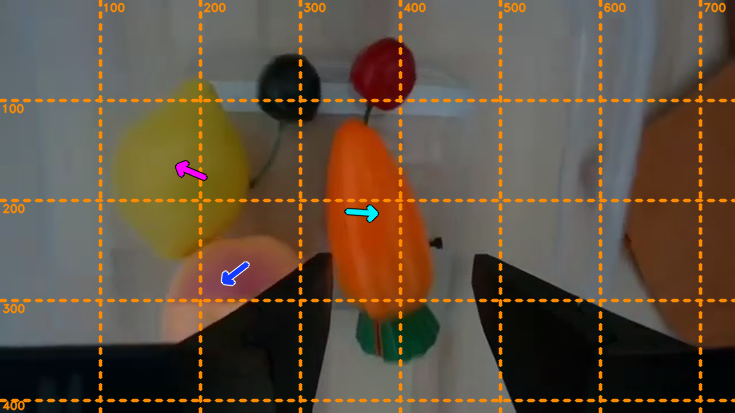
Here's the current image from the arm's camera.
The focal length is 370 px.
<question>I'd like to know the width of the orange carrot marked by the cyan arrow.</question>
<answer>3.2 centimeters.</answer>
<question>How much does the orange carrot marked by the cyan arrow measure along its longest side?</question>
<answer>8.2 centimeters.</answer>
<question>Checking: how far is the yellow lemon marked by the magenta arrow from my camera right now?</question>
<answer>11.1 centimeters.</answer>
